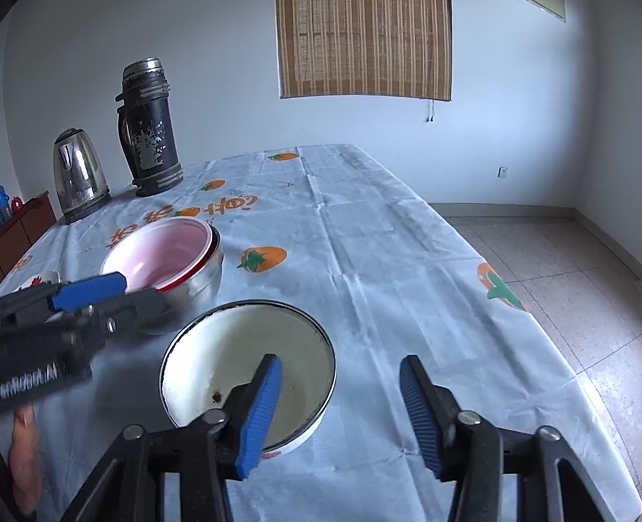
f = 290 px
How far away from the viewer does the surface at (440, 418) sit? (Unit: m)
0.069
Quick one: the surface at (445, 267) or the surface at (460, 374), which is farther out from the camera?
surface at (445, 267)
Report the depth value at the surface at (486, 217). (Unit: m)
2.185
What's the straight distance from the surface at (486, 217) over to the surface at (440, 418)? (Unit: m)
2.571
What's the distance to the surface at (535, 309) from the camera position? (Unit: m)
1.267
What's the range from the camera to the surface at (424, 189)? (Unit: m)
2.055
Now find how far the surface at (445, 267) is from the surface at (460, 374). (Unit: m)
0.135
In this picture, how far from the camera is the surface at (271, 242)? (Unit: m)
0.350
